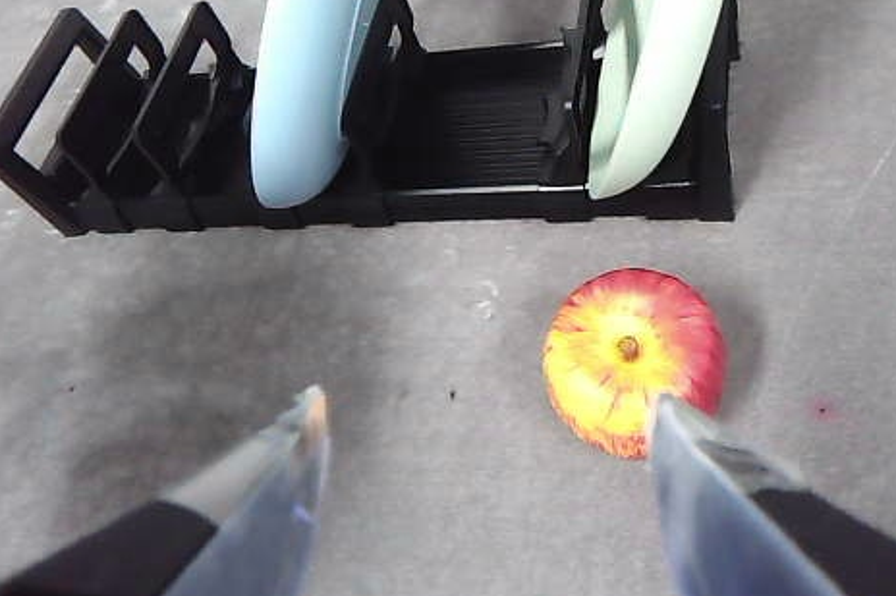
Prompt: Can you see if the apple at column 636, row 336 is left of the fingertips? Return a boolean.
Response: False

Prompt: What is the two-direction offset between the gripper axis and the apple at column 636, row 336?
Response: Right by 5.5cm, then down by 7.3cm.

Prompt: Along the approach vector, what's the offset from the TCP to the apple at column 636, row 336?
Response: Roughly 17.4cm.

